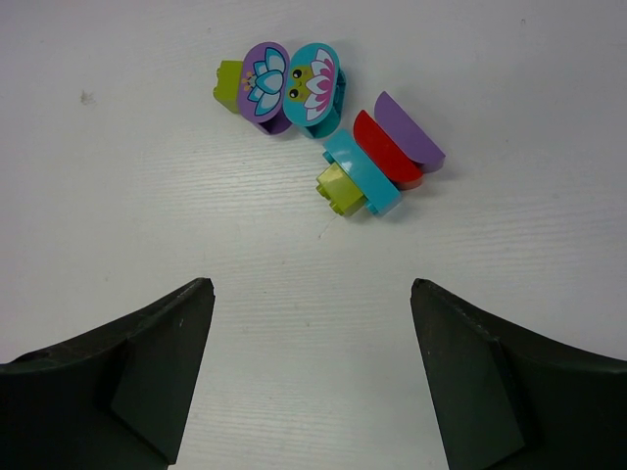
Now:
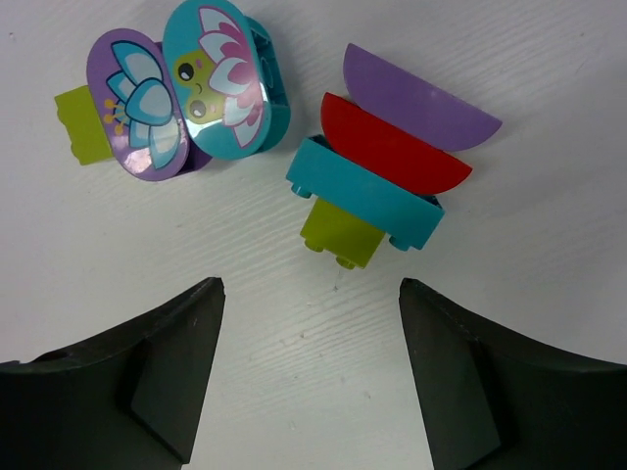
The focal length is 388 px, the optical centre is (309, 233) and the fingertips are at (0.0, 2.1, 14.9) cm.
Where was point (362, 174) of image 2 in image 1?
[363, 156]
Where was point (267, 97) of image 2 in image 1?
[332, 103]
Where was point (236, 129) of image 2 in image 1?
[308, 110]
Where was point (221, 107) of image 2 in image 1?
[306, 96]
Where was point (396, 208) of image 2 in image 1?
[375, 181]
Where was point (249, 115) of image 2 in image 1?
[318, 105]
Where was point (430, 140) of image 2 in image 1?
[405, 151]
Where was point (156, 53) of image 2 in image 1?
[287, 60]
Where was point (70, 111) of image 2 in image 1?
[225, 70]
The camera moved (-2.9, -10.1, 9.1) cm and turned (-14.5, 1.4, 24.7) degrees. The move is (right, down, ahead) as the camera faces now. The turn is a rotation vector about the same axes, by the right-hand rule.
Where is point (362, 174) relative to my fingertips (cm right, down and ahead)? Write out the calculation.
Match in image 1: (363, 156)
Lens distortion: small
Corrected for the turn = (363, 156) rotated by (14.5, -1.4, -24.7) degrees = (296, 34)
Parallax in y = 34 - 174 = -140 px
Pixels from centre = 34 - 233 = -199 px
Depth = (focal length * move down - pixels from centre * move ahead) / parallax = (388 * (-10.1) - (-199) * 9.1) / (-140) = (-3918.8 - (-1810.9)) / (-140) = -2107.9 / (-140) = 15.1 cm
Right of the camera = (x - centre x) * depth / focal length = (362 - 309) * 15.1 / 388 = 2.1 cm
Down from the camera = (y - centre y) * depth / focal length = (174 - 233) * 15.1 / 388 = -2.3 cm
From the fingertips = (right, down, depth) - fingertips = (2.1, -2.3, 15.1) - (0.0, 2.1, 14.9) = (2.1, -4.4, 0.2) cm
Would closing now pinch that exact spot? no
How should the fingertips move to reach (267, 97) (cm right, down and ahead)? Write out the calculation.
Match in image 1: (332, 103)
Lens distortion: small
Corrected for the turn = (332, 103) rotated by (14.5, -1.4, -24.7) degrees = (239, -11)
Parallax in y = -11 - 97 = -108 px
Pixels from centre = -11 - 233 = -244 px
Depth = (focal length * move down - pixels from centre * move ahead) / parallax = (388 * (-10.1) - (-244) * 9.1) / (-108) = (-3918.8 - (-2220.4)) / (-108) = -1698.4 / (-108) = 15.7 cm
Right of the camera = (x - centre x) * depth / focal length = (267 - 309) * 15.7 / 388 = -1.7 cm
Down from the camera = (y - centre y) * depth / focal length = (97 - 233) * 15.7 / 388 = -5.5 cm
From the fingertips = (right, down, depth) - fingertips = (-1.7, -5.5, 15.7) - (0.0, 2.1, 14.9) = (-1.7, -7.6, 0.8) cm
Would closing now pinch that exact spot? no
